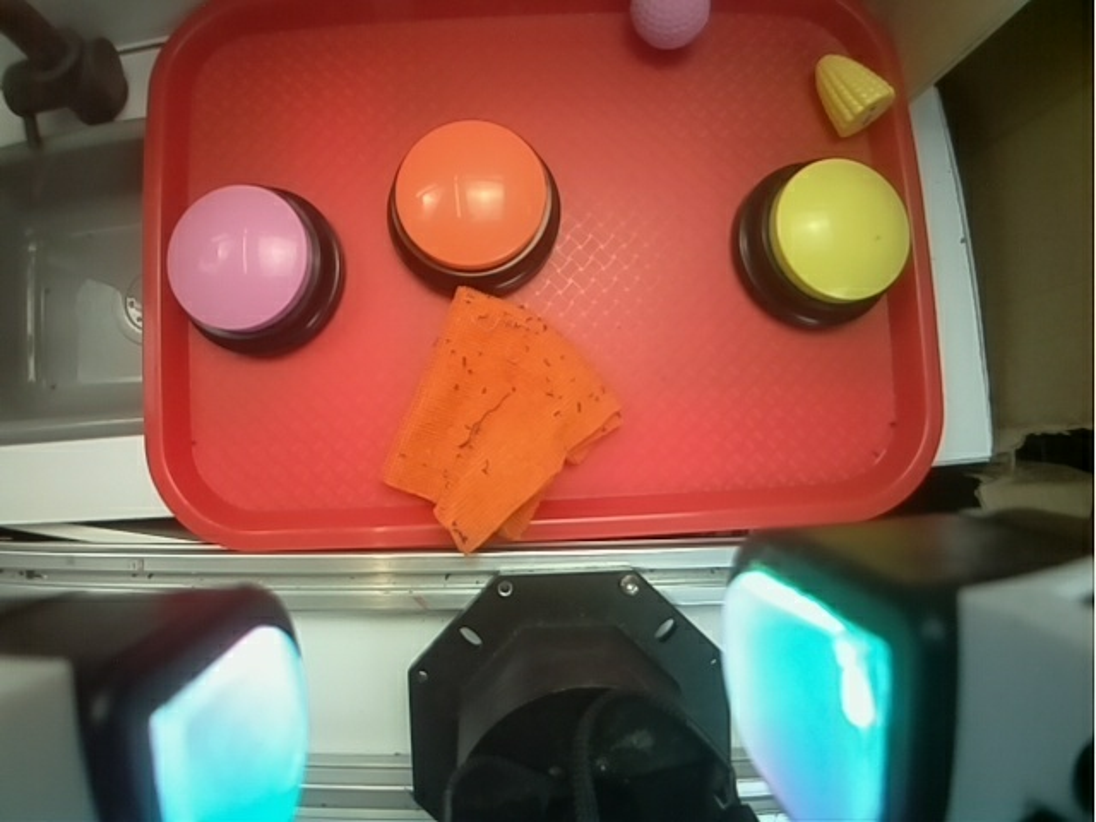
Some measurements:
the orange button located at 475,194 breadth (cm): 7
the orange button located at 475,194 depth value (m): 0.26
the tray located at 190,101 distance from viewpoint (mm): 292
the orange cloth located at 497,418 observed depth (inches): 11
